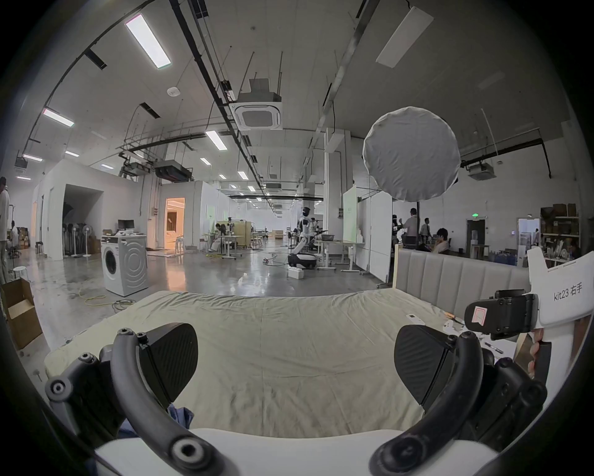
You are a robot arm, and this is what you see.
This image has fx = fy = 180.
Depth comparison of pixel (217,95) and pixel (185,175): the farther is pixel (185,175).
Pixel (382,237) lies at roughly 10.3 ft from the camera.
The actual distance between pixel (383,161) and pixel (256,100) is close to 9.1 ft.
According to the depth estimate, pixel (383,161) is 4.2 ft from the camera.
